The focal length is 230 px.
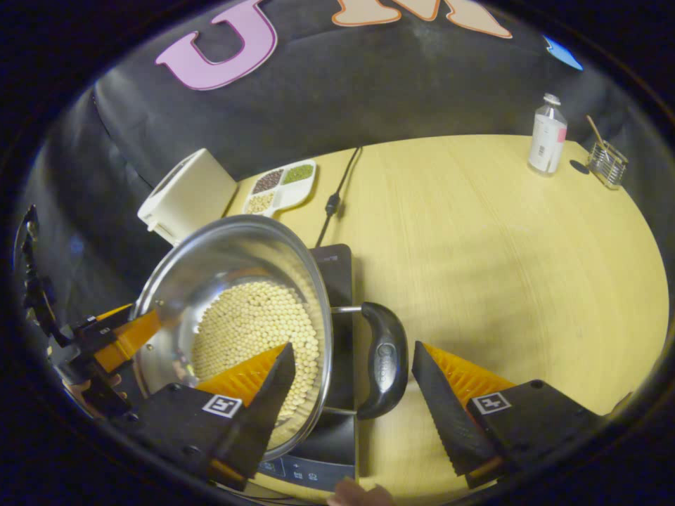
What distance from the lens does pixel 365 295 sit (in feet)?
0.893

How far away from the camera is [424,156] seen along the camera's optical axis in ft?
1.260

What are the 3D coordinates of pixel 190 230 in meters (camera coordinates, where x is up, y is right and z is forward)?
(0.052, -0.296, 0.382)

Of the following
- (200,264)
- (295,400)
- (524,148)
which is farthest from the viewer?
(524,148)

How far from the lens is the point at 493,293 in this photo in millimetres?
212

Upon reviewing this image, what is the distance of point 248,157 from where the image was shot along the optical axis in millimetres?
474

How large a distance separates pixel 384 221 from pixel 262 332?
238 millimetres

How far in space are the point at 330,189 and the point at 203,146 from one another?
35.3 cm

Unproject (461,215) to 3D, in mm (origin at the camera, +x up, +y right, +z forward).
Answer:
(63, 177, 285)

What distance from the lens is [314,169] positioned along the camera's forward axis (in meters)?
0.437

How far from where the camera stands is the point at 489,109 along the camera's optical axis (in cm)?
30.5

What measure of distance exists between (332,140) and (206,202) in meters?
0.315

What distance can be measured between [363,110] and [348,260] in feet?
1.194

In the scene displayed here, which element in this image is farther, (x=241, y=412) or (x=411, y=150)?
(x=411, y=150)

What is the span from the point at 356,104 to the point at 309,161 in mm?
180

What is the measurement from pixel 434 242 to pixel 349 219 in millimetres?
140

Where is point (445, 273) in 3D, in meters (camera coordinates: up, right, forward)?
(-0.028, 0.130, 0.249)

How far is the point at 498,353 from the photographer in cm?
17.2

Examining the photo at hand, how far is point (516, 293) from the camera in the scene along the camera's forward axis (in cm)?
19.9

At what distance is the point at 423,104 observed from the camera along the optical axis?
1.112 ft

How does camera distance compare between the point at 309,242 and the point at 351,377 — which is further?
the point at 309,242

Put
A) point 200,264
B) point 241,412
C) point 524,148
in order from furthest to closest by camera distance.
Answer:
1. point 524,148
2. point 200,264
3. point 241,412

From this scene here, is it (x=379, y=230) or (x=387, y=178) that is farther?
(x=387, y=178)
